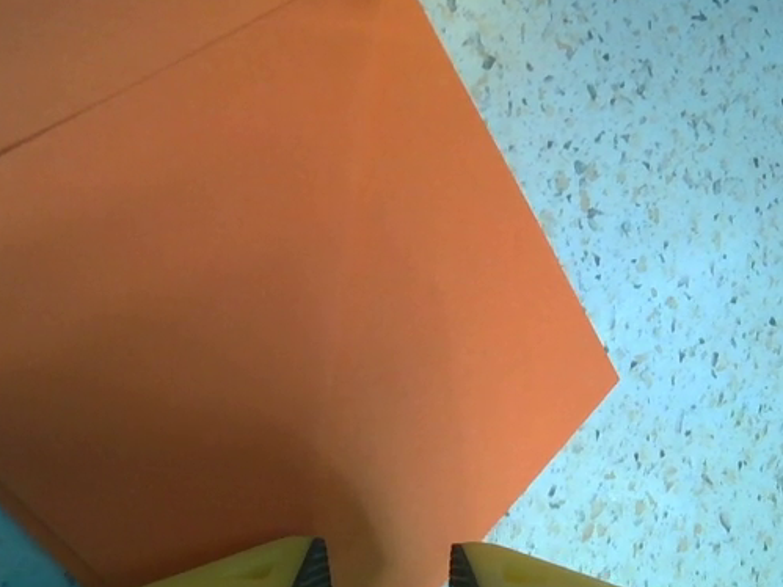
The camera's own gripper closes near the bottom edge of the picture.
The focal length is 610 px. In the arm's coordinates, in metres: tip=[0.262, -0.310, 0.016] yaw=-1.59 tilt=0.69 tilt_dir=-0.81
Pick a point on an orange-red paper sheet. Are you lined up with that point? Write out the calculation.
Orange-red paper sheet: pixel (244, 298)
Spot straight below the gripper: (363, 555)
Error right in the image ≈ -0.020 m
Error up in the image ≈ 0.042 m
Image right, in the arm's axes = (cos(yaw), sin(yaw)) = (cos(-1.59), sin(-1.59)) = (-0.019, -1.000)
Image up, in the arm's axes = (-sin(yaw), cos(yaw)) = (1.000, -0.019)
Move = error right × image right + error up × image up = -0.020 × (-0.019, -1.000) + 0.042 × (1.000, -0.019) = (0.042, 0.019) m
Goal = tip + move = (0.262, -0.310) + (0.042, 0.019) = (0.304, -0.291) m
Distance to move = √(0.042² + 0.019²) = 0.046 m
Lined up (within 0.02 m)? 0.046 ≥ 0.02, so no
